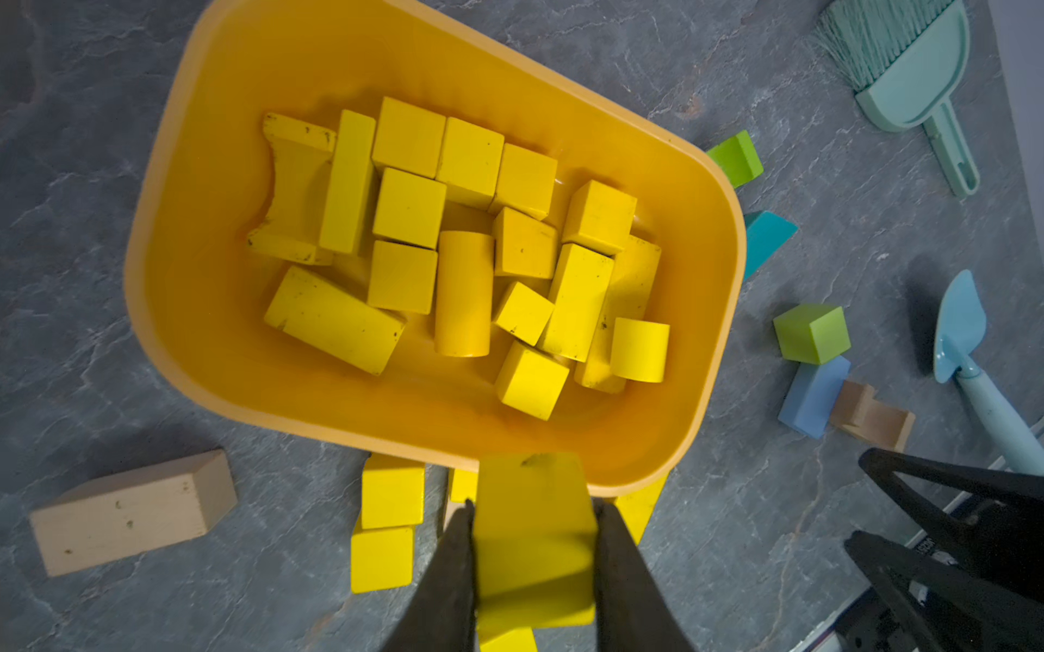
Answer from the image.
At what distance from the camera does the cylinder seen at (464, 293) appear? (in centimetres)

Approximately 18.8cm.

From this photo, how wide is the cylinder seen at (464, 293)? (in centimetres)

Approximately 2.9cm.

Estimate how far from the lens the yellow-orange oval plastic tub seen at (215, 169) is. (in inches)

Approximately 5.7in.

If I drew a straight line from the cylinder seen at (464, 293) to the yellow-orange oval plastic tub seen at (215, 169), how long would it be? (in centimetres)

Approximately 11.0cm.

